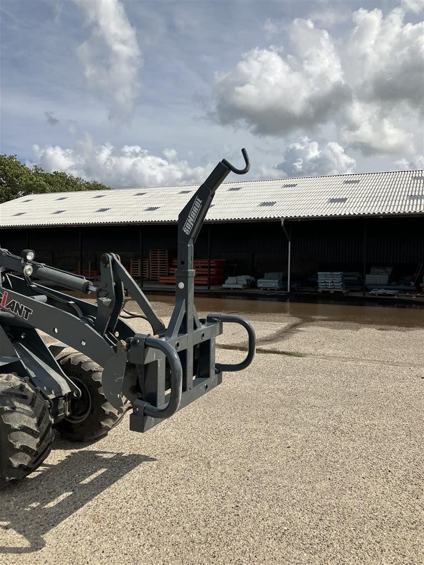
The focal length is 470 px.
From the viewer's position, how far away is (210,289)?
20.9 metres

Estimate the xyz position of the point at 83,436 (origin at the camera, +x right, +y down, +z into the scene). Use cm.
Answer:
(-120, 143, 432)

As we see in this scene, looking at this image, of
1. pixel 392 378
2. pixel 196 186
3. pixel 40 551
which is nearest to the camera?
pixel 40 551

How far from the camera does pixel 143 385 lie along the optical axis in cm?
333

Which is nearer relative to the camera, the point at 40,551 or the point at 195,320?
the point at 40,551

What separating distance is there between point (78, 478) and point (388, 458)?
2.69 meters

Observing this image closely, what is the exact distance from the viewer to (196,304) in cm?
1642

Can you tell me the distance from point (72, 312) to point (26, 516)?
165 centimetres

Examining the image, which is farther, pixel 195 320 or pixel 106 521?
pixel 195 320

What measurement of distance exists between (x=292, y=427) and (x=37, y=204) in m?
28.3

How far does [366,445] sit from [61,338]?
2.96 metres

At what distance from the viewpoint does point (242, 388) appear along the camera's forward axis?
6137 millimetres

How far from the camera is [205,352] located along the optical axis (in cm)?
392

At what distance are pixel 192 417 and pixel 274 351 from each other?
3.73 meters

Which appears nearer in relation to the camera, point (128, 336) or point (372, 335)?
point (128, 336)

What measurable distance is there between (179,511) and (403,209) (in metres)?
16.0

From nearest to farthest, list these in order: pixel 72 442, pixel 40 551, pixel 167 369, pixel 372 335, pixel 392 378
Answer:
1. pixel 40 551
2. pixel 167 369
3. pixel 72 442
4. pixel 392 378
5. pixel 372 335

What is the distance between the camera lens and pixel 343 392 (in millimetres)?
6016

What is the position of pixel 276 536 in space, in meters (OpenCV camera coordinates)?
(0.42, 1.64, 3.01)

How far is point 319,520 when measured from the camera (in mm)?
3199

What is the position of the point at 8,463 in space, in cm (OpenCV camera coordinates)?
(-146, 130, 333)

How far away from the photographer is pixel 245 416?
5.11 meters

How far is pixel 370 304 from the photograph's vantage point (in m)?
16.0
